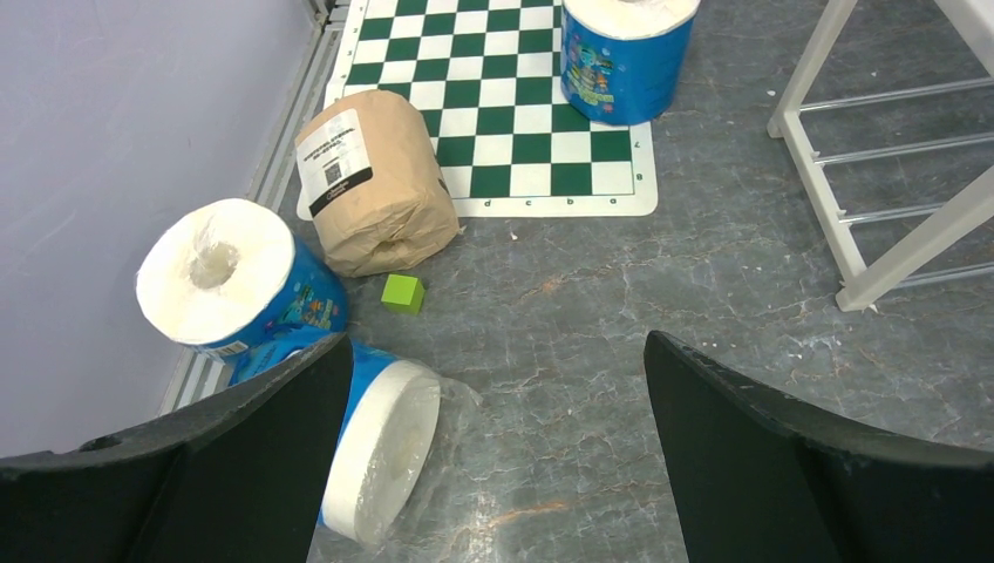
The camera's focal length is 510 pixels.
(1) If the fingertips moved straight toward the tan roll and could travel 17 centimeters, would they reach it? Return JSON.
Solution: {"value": false}
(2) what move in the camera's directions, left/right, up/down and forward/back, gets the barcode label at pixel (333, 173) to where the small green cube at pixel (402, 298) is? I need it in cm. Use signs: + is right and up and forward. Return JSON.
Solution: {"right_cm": 4.6, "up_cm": -9.4, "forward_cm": 2.7}
